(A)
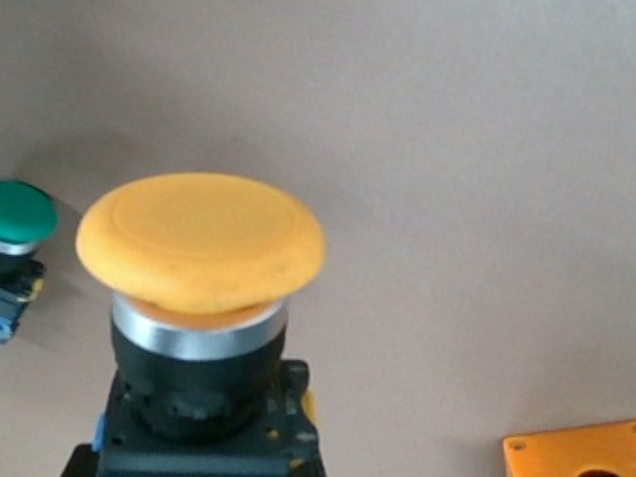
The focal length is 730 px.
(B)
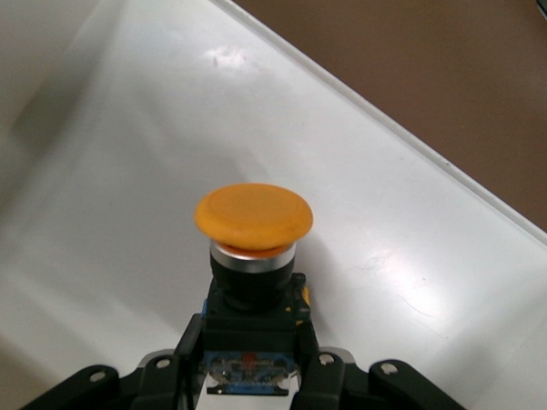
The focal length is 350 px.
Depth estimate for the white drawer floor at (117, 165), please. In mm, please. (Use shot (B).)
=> About 170 millimeters.
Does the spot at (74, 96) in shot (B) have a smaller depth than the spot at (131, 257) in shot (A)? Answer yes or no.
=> No.
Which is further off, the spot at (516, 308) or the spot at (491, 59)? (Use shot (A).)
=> The spot at (516, 308).
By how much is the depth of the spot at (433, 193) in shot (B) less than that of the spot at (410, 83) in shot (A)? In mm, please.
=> 146 millimeters.
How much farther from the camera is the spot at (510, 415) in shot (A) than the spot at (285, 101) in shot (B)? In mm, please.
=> 219 millimeters.
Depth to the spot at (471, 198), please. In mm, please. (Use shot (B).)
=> About 153 millimeters.
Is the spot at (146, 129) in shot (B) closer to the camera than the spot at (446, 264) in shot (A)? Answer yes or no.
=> Yes.
